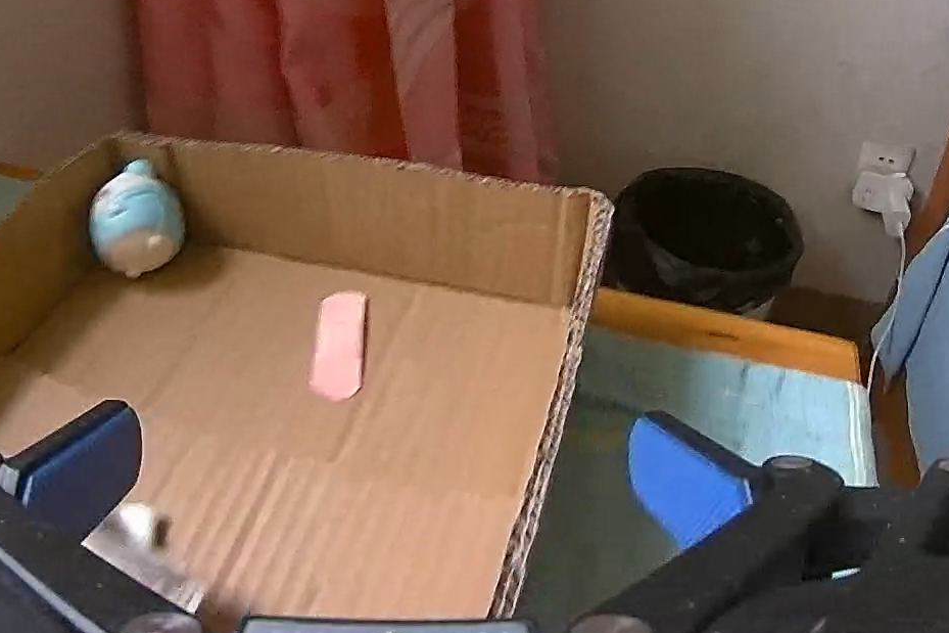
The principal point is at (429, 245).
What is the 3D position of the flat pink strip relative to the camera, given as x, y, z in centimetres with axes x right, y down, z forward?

(-2.2, 4.8, 33.0)

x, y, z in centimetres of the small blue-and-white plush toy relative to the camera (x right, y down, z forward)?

(-12.0, -0.5, 34.9)

